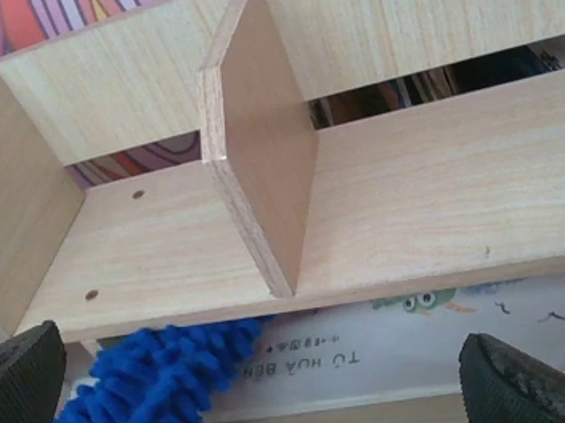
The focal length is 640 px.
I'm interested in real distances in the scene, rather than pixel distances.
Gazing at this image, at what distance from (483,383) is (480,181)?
0.208 meters

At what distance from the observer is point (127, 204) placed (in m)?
0.446

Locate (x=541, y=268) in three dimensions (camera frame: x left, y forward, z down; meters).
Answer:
(-0.115, 0.282, 0.025)

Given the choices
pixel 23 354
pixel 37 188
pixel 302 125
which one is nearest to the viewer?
pixel 23 354

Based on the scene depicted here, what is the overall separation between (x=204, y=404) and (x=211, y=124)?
0.508 ft

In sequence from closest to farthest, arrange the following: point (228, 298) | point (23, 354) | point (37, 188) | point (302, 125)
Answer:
point (23, 354) → point (228, 298) → point (302, 125) → point (37, 188)

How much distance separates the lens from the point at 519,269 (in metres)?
0.285

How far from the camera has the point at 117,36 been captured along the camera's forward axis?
0.387 meters

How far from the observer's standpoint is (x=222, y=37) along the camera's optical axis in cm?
30.1

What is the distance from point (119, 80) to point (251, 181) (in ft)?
0.535

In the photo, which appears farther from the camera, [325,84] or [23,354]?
[325,84]

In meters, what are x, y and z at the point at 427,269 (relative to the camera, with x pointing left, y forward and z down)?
(-0.067, 0.296, 0.027)

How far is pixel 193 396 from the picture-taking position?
33.2 cm

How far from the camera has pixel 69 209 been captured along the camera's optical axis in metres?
0.458

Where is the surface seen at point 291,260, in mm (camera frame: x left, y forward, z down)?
(-4, 319, 25)

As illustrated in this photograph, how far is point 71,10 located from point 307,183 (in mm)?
462

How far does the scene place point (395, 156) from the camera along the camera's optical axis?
1.219 feet

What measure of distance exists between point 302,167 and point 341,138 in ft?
0.166

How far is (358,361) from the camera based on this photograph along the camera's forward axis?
0.410m

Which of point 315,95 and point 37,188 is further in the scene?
point 37,188

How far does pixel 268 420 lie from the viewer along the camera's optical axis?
0.415 metres

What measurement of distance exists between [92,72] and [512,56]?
312mm

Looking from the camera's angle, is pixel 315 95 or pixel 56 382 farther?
pixel 315 95
